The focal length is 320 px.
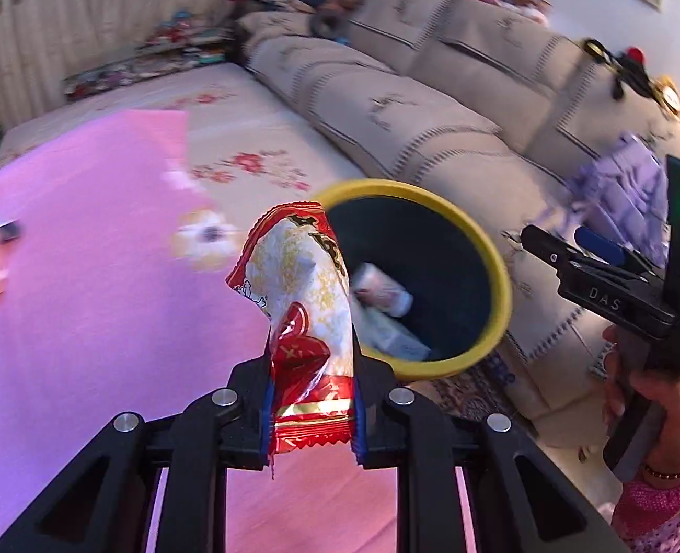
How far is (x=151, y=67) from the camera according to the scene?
1.577 m

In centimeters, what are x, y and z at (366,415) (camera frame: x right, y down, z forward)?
(0.7, 3.5, 7.6)

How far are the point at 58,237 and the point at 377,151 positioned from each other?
987 millimetres

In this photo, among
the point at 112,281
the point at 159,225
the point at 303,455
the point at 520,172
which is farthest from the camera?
the point at 520,172

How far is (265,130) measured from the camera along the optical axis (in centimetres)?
129.0

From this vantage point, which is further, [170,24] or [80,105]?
[170,24]

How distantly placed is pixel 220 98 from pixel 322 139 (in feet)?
2.236

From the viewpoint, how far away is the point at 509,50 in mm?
977

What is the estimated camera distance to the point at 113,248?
0.195m

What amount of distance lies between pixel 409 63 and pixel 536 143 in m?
0.793

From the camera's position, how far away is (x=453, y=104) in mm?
1113

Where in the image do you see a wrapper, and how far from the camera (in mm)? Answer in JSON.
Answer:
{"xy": [310, 312], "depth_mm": 92}

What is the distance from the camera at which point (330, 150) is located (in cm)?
126.0

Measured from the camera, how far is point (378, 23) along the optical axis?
143.2 centimetres

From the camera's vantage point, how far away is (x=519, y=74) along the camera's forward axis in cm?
98.6

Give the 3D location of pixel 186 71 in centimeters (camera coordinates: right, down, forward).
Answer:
(-101.9, -139.4, 167.7)

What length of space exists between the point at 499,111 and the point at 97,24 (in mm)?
2749
